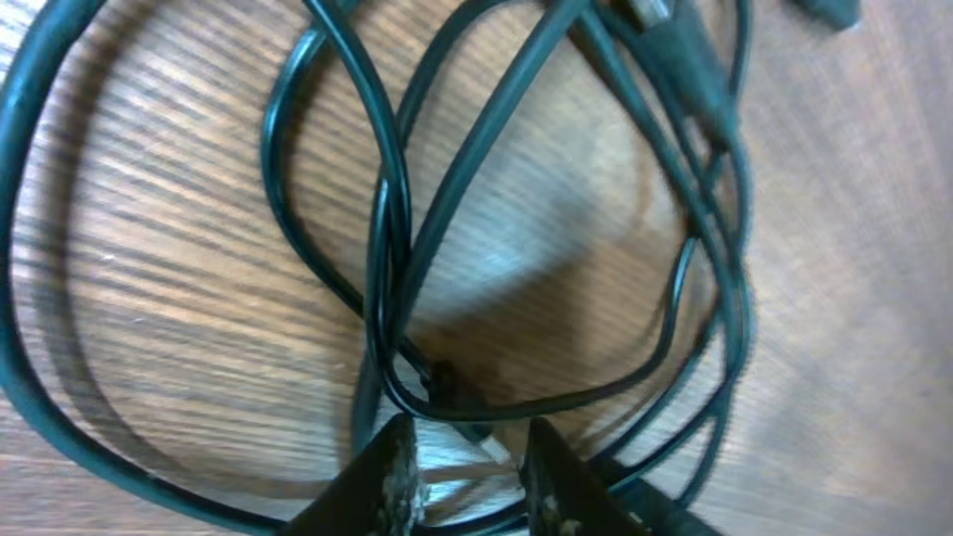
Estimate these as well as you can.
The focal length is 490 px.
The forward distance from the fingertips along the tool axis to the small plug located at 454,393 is 0.021 m.
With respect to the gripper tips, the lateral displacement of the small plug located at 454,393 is 0.005 m left.
